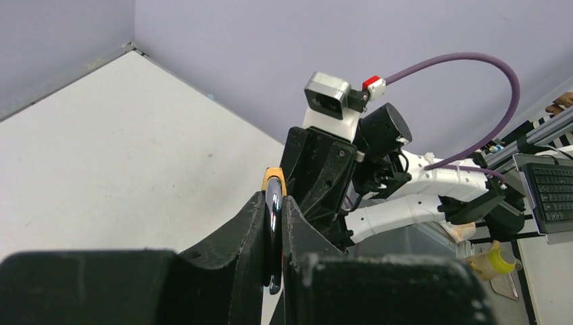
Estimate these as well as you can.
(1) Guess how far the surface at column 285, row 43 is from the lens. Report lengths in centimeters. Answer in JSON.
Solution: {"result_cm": 75.5}
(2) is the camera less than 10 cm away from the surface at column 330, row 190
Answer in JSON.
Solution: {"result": false}
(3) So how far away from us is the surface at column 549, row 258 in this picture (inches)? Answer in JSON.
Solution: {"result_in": 85.2}
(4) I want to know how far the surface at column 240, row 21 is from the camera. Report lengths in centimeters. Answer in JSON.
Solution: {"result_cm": 75.5}
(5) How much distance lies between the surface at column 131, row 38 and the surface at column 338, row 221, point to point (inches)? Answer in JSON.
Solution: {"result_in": 32.6}
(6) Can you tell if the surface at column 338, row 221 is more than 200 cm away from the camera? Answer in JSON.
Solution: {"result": false}
